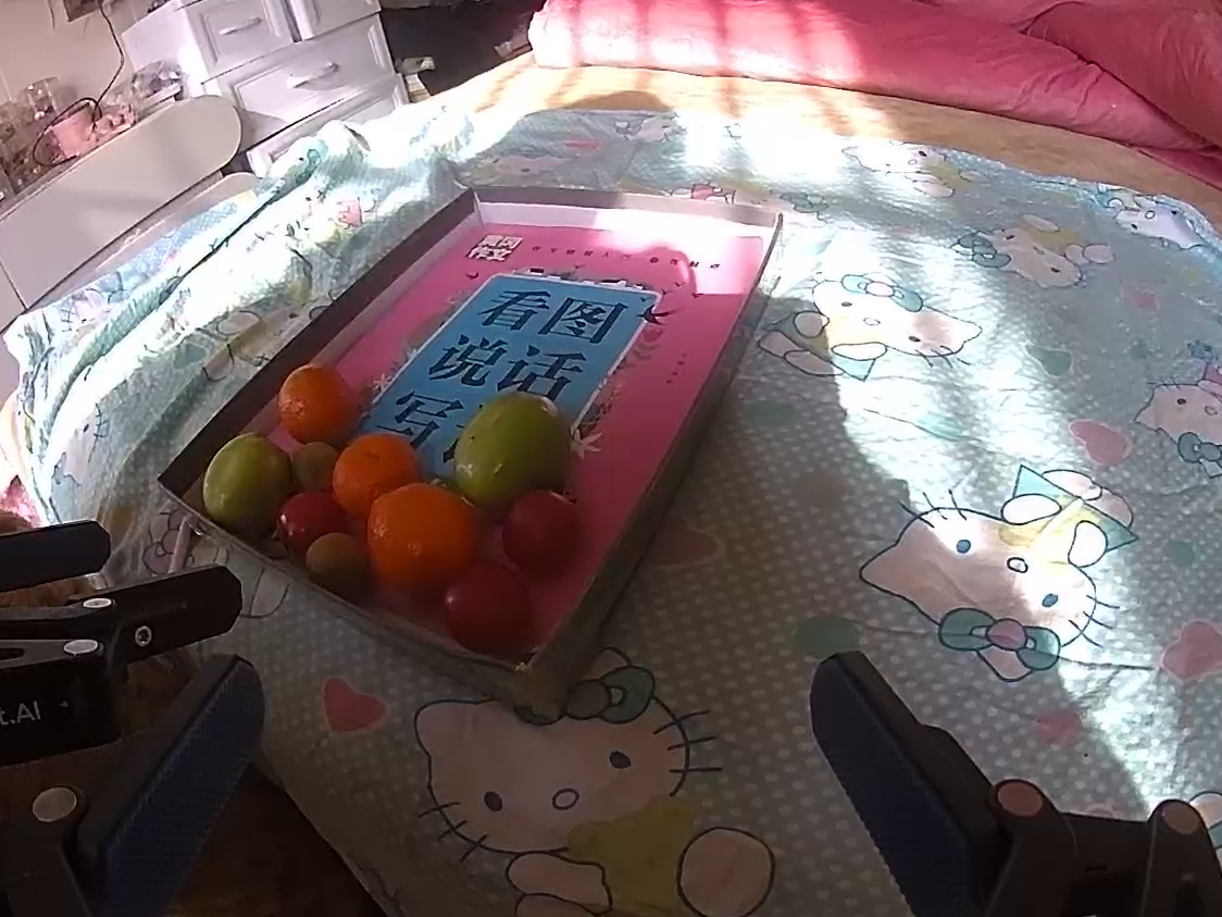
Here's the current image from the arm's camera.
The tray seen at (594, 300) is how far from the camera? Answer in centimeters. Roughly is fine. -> 37 centimeters
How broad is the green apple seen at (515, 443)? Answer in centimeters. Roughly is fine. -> 5 centimeters
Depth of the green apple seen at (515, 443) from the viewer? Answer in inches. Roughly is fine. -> 10 inches
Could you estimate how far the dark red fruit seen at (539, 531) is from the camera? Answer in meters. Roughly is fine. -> 0.24 meters
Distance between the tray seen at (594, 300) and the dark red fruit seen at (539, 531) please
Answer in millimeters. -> 176 millimeters
